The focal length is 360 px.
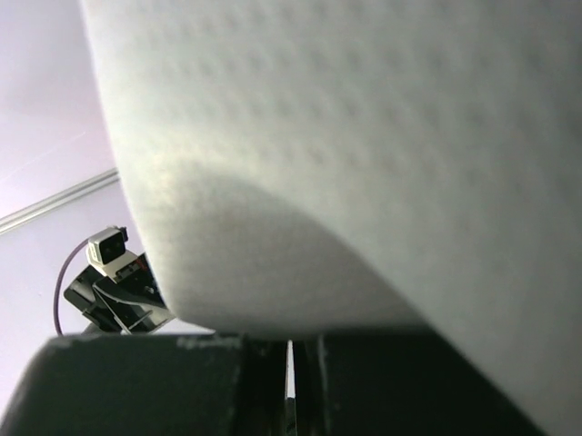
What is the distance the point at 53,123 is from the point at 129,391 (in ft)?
3.00

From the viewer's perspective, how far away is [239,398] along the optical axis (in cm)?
3.4

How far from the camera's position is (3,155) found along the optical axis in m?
0.76

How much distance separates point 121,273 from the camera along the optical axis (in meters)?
0.53

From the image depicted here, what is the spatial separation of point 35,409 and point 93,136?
38.78 inches

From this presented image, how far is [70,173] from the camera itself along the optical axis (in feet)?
3.12

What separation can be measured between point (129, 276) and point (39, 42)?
0.42 meters

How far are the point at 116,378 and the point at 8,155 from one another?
3.185 feet

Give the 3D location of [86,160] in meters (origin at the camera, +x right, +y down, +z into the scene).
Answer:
(-0.550, -0.163, 0.935)

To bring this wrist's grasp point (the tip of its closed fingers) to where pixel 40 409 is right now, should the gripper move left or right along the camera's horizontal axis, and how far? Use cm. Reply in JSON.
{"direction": "left", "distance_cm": 2.0}

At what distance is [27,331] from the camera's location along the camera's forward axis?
91.7cm

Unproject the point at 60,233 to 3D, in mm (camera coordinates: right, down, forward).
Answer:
(-664, 34, 999)

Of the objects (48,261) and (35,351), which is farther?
(48,261)

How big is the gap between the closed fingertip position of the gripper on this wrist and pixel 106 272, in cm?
46.2

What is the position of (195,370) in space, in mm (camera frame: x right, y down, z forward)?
(-9, 13, 32)

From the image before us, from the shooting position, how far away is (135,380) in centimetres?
3.2

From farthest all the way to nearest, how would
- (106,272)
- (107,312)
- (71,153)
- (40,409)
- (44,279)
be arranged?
(44,279) > (71,153) > (107,312) > (106,272) > (40,409)

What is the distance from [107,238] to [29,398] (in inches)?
21.89

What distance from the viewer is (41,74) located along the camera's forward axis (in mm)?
636

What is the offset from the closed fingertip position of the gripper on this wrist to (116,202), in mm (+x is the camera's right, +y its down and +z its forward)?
(-519, -78, 888)

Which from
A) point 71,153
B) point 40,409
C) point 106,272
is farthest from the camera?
point 71,153

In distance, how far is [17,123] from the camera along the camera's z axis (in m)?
0.70

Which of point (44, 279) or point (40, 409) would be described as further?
point (44, 279)

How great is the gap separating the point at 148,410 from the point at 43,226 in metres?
1.19

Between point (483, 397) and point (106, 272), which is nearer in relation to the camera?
point (483, 397)

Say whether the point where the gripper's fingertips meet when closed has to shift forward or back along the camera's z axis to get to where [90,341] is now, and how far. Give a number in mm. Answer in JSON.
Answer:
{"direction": "back", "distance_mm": 115}

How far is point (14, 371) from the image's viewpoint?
0.88m
